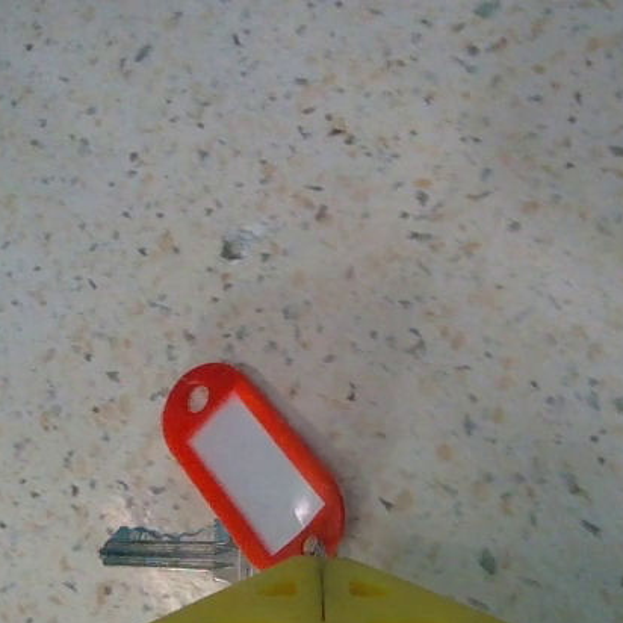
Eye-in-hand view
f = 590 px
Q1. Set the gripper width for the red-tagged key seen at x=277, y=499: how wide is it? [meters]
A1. Around 0.023 meters across.

